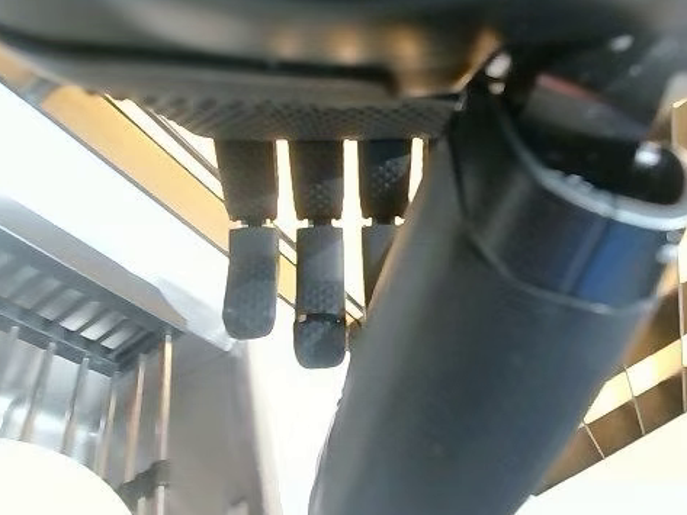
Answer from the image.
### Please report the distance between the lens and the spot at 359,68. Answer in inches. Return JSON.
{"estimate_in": 2.1}

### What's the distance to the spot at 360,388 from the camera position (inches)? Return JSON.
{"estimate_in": 2.8}

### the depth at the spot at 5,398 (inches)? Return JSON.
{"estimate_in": 13.3}

